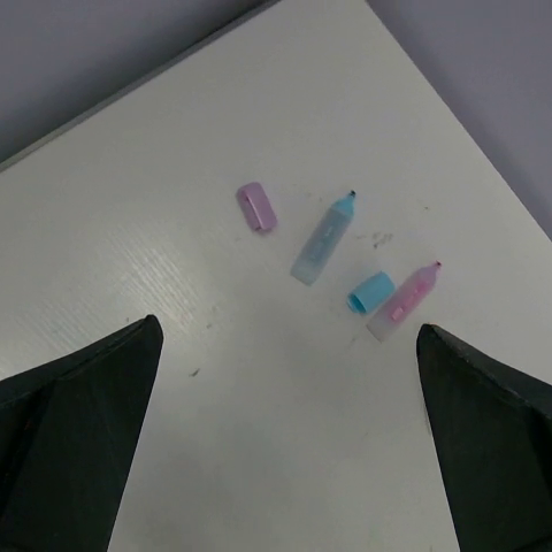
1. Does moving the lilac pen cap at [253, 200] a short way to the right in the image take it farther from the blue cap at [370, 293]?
no
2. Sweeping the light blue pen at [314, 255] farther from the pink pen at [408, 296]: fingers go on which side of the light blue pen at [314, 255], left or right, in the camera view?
right
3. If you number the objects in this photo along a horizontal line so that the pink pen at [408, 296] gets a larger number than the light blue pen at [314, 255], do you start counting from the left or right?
left
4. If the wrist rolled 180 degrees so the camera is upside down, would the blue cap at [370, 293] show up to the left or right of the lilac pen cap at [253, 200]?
left
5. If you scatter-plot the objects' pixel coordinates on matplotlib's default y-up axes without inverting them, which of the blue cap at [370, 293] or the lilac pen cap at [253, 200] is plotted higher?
the blue cap
